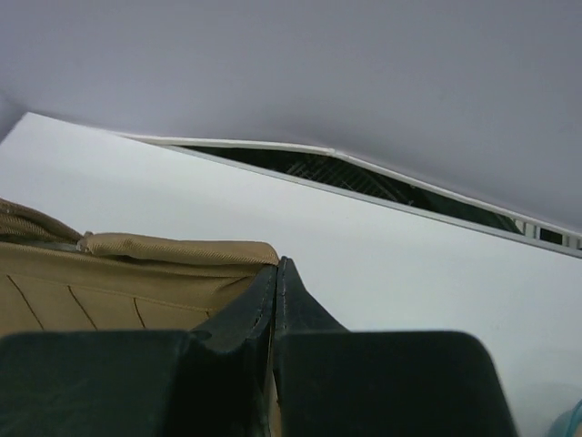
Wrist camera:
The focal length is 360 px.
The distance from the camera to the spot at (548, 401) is 43.5cm.
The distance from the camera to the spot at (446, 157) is 53.5cm.
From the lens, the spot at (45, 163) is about 64.1cm away.
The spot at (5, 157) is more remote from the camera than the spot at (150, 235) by 9.1cm.
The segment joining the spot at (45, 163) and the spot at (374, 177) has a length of 59.0cm.
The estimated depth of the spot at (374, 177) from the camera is 63.1cm.
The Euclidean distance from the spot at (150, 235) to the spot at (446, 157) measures 47.0cm.
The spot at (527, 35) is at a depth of 34.3cm.
